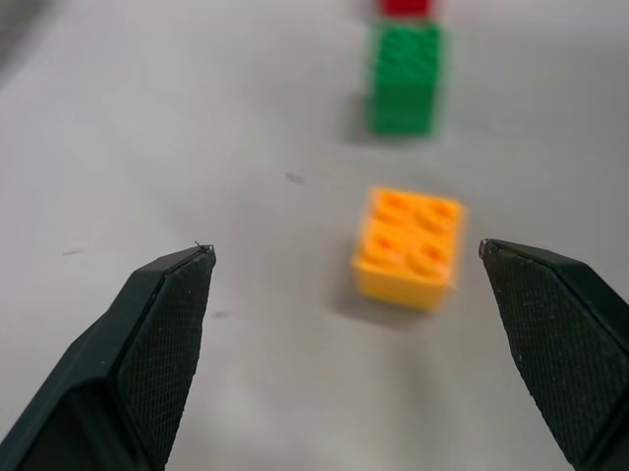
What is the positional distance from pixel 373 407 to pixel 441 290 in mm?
48

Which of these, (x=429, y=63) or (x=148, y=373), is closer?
(x=148, y=373)

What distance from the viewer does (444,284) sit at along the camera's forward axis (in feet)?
0.414

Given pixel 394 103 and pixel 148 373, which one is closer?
pixel 148 373

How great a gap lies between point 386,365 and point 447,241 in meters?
0.052

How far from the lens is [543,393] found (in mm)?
75

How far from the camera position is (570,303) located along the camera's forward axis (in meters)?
0.068

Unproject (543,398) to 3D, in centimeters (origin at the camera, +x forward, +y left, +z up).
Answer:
(7.5, -4.5, -3.2)

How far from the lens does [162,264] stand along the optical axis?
0.081 metres

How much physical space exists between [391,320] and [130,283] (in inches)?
4.17

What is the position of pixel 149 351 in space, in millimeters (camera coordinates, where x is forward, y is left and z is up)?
(64, 27, -19)

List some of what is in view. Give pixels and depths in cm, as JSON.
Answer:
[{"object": "orange-yellow cube", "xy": [410, 248], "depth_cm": 13.1}]

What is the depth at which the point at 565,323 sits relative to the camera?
0.069 meters

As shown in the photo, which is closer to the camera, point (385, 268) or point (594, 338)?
point (594, 338)

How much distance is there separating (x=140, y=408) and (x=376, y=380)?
0.326 ft

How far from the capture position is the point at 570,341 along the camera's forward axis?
6.8 centimetres

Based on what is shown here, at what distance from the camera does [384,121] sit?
179 millimetres

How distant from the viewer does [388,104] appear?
0.170 m
